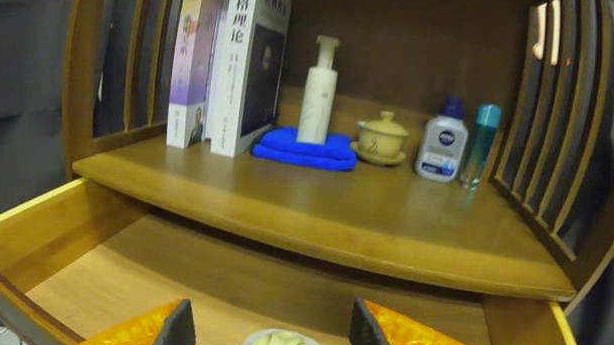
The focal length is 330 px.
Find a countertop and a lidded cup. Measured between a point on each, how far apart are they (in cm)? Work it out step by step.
Countertop: pixel (334, 222), depth ≈ 28.2 cm
Lidded cup: pixel (382, 138), depth ≈ 44.0 cm
Difference across the image ≈ 14.2 cm
Depth difference = 44.0 - 28.2 = 15.8 cm
Distance = √(difference across the image² + depth difference²) = √(14.2² + 15.8²) = 21.2 cm
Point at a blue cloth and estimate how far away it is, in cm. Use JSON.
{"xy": [304, 151], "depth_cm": 41.8}
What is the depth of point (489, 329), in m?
0.269
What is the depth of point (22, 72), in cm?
62.7
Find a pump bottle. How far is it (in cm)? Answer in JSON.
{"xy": [319, 93], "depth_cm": 44.4}
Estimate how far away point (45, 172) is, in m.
0.746
